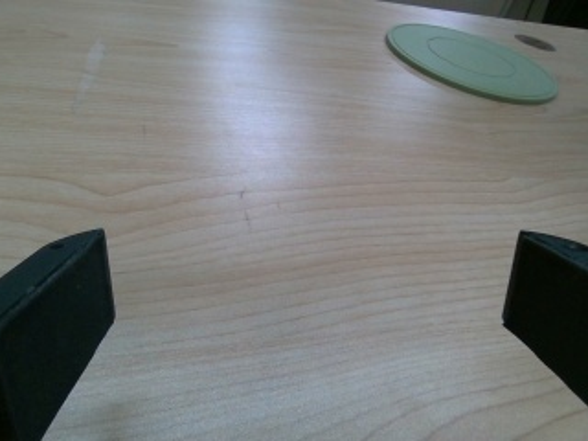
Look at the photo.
the surface at x=342, y=151 depth from viewpoint ... 22.6 cm.
shallower of the surface at x=254, y=326 and the surface at x=552, y=140 ... The surface at x=254, y=326.
the surface at x=89, y=223 or the surface at x=430, y=184 in front ... The surface at x=89, y=223.
sensor-to-surface at x=8, y=94 distance ... 19.8 cm.
distance camera to the surface at x=456, y=147 ... 25.7 cm.
true distance the surface at x=342, y=151 to the surface at x=89, y=223 ... 13.6 cm.
